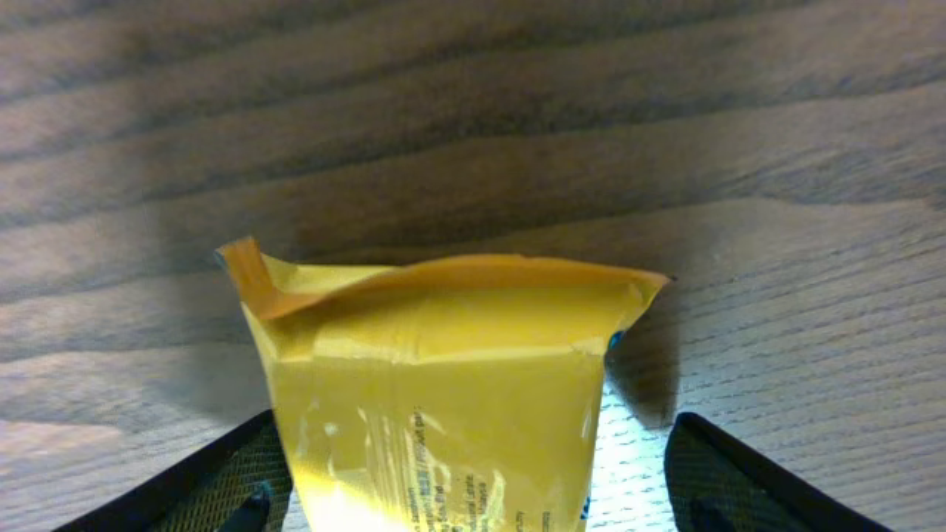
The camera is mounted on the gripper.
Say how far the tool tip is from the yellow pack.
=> ~3.7 cm
